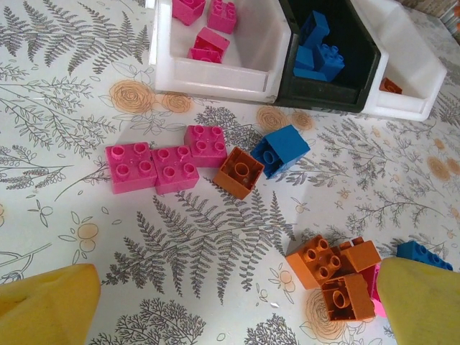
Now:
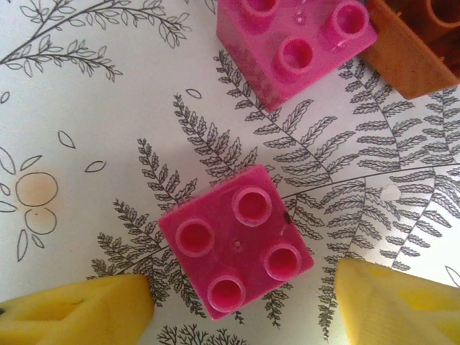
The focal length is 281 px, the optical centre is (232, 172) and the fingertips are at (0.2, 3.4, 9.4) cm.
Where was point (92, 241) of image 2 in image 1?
[111, 255]
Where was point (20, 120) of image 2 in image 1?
[85, 202]
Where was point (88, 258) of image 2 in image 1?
[108, 263]
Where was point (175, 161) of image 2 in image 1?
[152, 220]
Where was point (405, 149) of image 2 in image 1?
[246, 219]
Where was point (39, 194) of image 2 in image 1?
[88, 233]
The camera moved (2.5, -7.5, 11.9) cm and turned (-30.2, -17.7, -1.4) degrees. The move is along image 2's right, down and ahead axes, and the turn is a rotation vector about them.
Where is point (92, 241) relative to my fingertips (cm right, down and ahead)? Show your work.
Match in image 1: (111, 255)
Lens distortion: small
With the camera's turn undone = (111, 255) rotated by (30.2, 17.7, 1.4) degrees = (207, 100)
Parallax in y = 100 - 241 = -141 px
Pixels from centre = 100 - 172 = -72 px
Depth = (focal length × move down - pixels from centre × move ahead) / parallax = (281 × (-7.5) - (-72) × 11.9) / (-141) = (-2107.5 - (-856.8)) / (-141) = -1250.7 / (-141) = 8.9 cm
Right of the camera = (x - centre x) × depth / focal length = (92 - 232) × 8.9 / 281 = -4.4 cm
Down from the camera = (y - centre y) × depth / focal length = (241 - 172) × 8.9 / 281 = 2.2 cm
Offset = (right, down, depth) - fingertips = (-4.4, 2.2, 8.9) - (0.2, 3.4, 9.4) = (-4.6, -1.2, -0.5) cm
If I closed now, would that point be between the fingertips? maybe
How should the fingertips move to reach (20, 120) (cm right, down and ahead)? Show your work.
Match in image 1: (85, 202)
Lens distortion: small
With the camera's turn undone = (85, 202) rotated by (30.2, 17.7, 1.4) degrees = (178, 48)
Parallax in x = 178 - 20 = 158 px
Pixels from centre = 178 - 232 = -54 px
Depth = (focal length × move right - pixels from centre × move ahead) / parallax = (281 × 2.5 - (-54) × 11.9) / 158 = (702.5 - (-642.6)) / 158 = 1345.1 / 158 = 8.5 cm
Right of the camera = (x - centre x) × depth / focal length = (20 - 232) × 8.5 / 281 = -6.4 cm
Down from the camera = (y - centre y) × depth / focal length = (120 - 172) × 8.5 / 281 = -1.6 cm
Offset = (right, down, depth) - fingertips = (-6.4, -1.6, 8.5) - (0.2, 3.4, 9.4) = (-6.6, -5.0, -0.9) cm
If I closed now, would that point be between the fingertips? no
